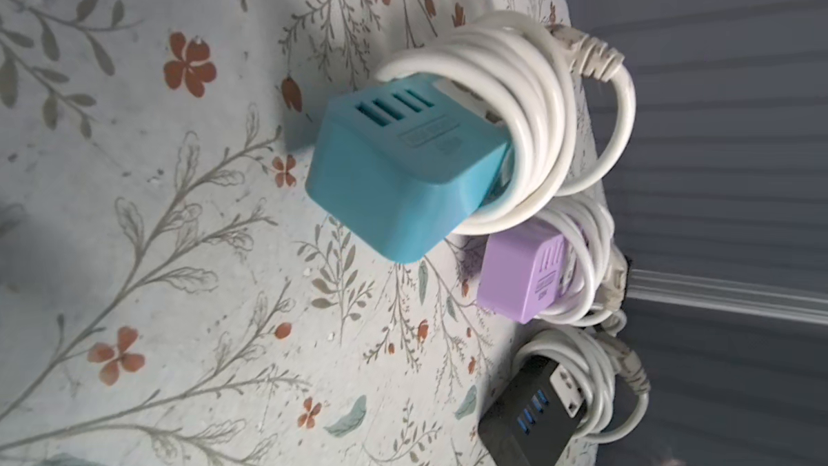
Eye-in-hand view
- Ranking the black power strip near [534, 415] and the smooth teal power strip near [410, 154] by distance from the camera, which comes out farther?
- That would be the black power strip.
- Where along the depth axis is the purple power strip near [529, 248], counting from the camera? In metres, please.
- Somewhere near 0.255 m.
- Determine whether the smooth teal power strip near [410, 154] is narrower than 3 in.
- Yes.
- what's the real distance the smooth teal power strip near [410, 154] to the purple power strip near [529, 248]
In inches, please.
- I'd say 5.2 in.
